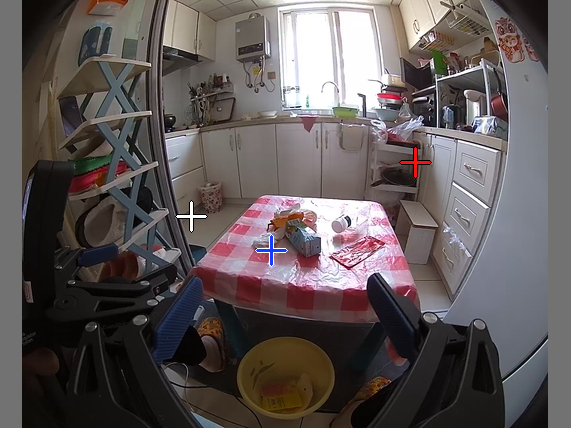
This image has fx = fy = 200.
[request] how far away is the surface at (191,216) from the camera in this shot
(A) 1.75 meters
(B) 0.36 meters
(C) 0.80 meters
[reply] A
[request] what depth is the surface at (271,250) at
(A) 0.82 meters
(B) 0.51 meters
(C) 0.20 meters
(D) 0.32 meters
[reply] B
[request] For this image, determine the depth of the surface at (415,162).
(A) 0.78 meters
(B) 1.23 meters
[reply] B
